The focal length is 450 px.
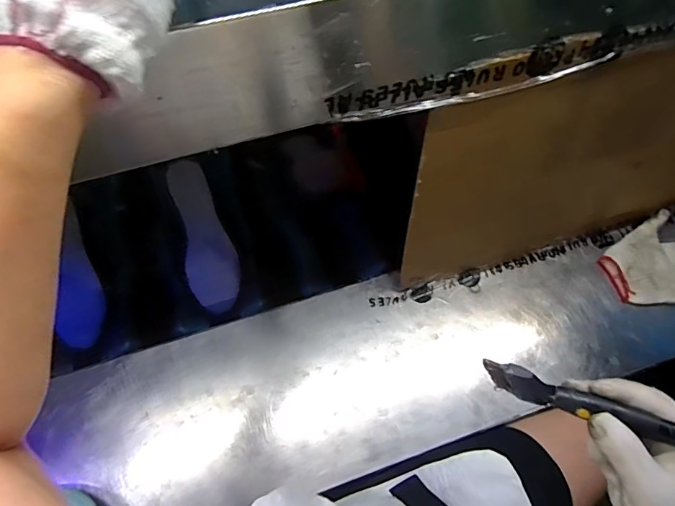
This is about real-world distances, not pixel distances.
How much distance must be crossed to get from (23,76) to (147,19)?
58mm

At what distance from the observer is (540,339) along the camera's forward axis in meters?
0.589

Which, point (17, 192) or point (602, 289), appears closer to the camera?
point (17, 192)

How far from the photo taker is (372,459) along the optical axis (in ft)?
1.740

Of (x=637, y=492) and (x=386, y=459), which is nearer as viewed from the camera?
(x=637, y=492)

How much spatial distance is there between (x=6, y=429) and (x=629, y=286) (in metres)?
0.696

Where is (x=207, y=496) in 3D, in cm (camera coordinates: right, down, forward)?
(-15.0, 28.4, 52.1)

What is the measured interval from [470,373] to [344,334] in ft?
0.562

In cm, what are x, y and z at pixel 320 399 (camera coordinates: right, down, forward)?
(-2.1, 18.7, 56.6)

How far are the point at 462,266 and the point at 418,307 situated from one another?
154 mm

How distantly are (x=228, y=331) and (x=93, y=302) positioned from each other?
19.5 cm

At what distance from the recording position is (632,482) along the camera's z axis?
27.5cm

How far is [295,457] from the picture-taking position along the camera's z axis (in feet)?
1.769

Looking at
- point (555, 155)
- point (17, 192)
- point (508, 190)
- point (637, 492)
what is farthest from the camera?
point (508, 190)

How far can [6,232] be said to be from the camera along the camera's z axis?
0.681ft

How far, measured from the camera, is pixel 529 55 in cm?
35.2

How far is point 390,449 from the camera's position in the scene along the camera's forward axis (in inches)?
21.08

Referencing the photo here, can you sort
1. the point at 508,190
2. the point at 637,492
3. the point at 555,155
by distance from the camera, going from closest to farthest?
the point at 637,492
the point at 555,155
the point at 508,190

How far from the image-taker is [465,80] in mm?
355

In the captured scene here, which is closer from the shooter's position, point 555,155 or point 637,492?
point 637,492

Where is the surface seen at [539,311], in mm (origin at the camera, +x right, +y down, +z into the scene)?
(280, 81, 609)

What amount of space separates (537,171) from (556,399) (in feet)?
1.295

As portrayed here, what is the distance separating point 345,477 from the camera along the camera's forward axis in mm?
523
